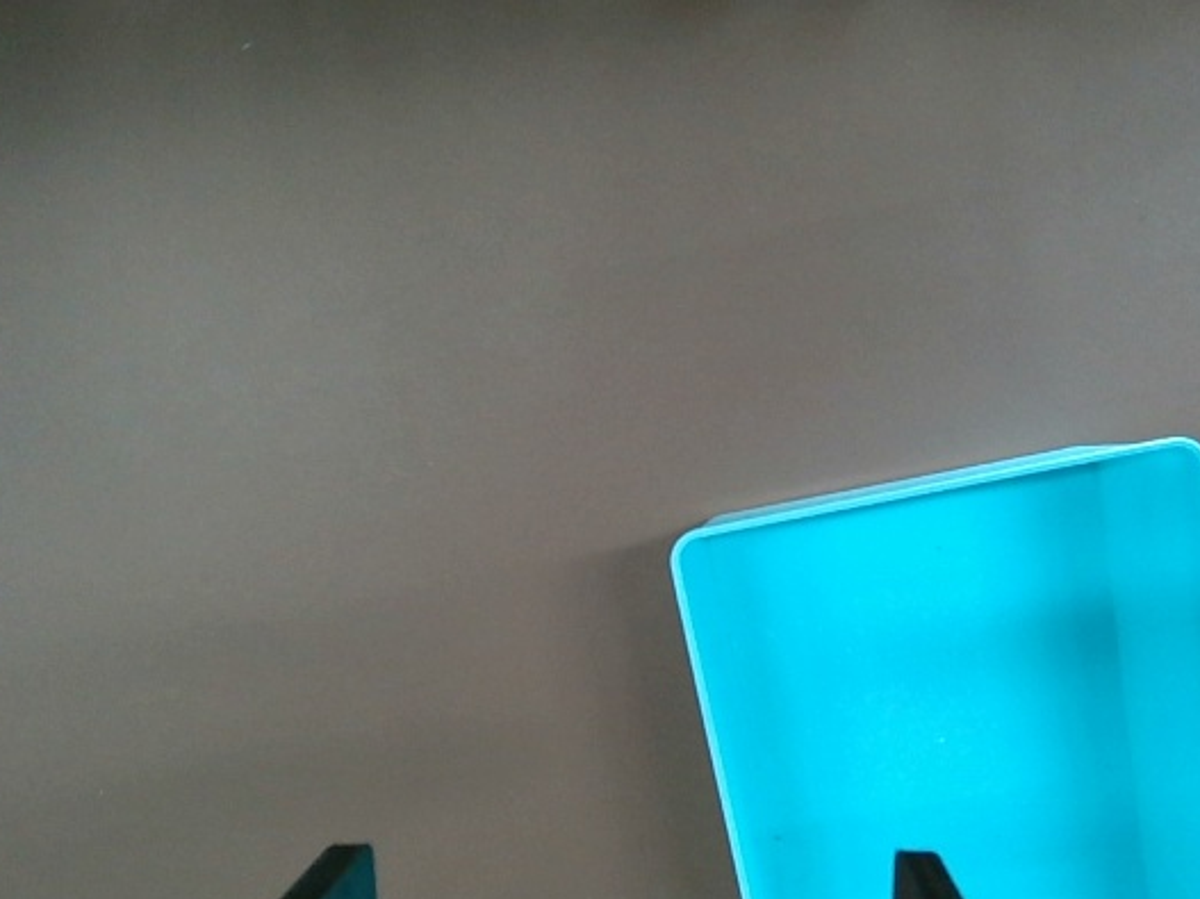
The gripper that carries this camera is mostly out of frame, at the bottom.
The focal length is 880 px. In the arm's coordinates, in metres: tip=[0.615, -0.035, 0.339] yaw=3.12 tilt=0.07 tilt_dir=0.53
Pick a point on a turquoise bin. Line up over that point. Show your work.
Turquoise bin: at (971, 665)
Going straight down, the gripper lands at: (706, 576)
Offset right in the picture ~ 0.150 m
Offset up in the picture ~ -0.059 m
Picture right, in the arm's axes = (cos(yaw), sin(yaw)) = (cos(3.12), sin(3.12)) = (-1.000, 0.022)
Picture up, in the arm's axes = (-sin(yaw), cos(yaw)) = (-0.022, -1.000)
Move = offset right * picture right + offset up * picture up = 0.150 * (-1.000, 0.022) + (-0.059) * (-0.022, -1.000) = (-0.149, 0.062) m
Target = tip + move = (0.615, -0.035) + (-0.149, 0.062) = (0.466, 0.027) m
Distance to move = sqrt((-0.149)**2 + 0.062**2) = 0.161 m
Lined up to begin with (within 0.02 m)? 0.161 >= 0.02, so no
